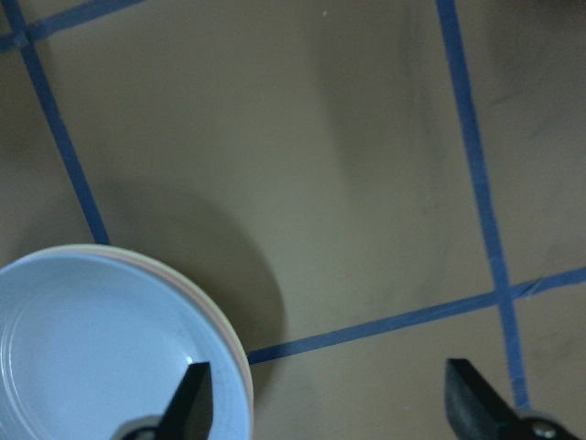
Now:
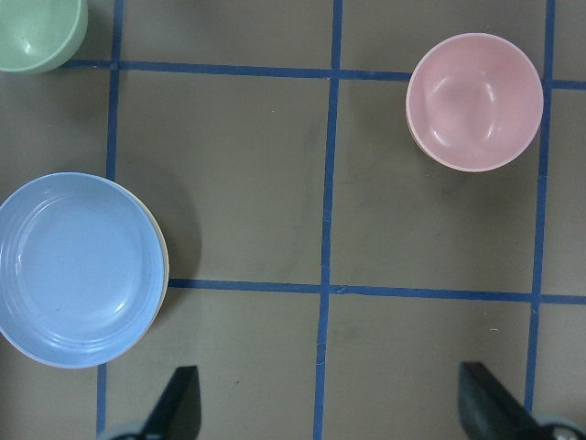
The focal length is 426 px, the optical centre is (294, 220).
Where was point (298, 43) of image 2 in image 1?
out of view
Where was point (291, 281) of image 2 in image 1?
[444, 300]
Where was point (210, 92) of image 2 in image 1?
[199, 23]
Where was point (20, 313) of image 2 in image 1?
out of view
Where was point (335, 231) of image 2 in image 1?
[499, 195]
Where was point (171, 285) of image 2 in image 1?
[254, 362]
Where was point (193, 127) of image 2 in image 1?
[194, 99]
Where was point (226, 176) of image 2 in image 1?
[280, 164]
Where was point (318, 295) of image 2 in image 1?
[495, 308]
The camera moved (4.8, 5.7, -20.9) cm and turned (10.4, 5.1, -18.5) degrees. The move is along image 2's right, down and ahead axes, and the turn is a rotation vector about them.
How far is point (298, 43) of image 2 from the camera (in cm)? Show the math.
Same point in image 1: out of view, so can't triangulate
Estimated depth ≈ 47.1 cm
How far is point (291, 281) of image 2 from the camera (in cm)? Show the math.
Same point in image 1: (444, 300)
Lens distortion: small
With the camera's turn undone = (444, 300) rotated by (-10.4, -5.1, 18.5) degrees = (364, 420)
Disparity in y = 420 − 281 = 139 px
Pixels from centre = 420 − 220 = 200 px
Depth = (focal length × move down − pixels from centre × move ahead) / disparity = (426 × 5.7 − 200 × (-20.9)) / 139 = (2428.2 − (-4180)) / 139 = 6608.2 / 139 = 47.5 cm
